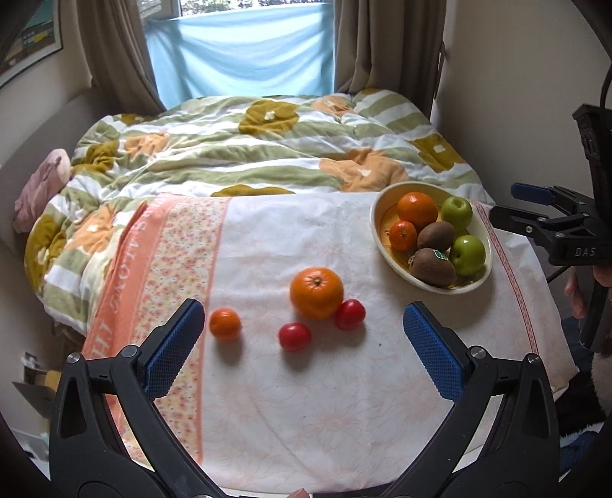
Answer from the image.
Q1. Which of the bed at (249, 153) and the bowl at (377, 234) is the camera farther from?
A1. the bed

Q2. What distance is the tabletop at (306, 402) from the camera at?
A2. 0.194 m

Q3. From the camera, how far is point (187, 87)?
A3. 1.160 m

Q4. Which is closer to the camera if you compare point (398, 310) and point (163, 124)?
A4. point (398, 310)

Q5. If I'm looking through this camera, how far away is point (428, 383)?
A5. 0.196 m

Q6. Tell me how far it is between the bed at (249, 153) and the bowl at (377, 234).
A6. 0.603 m

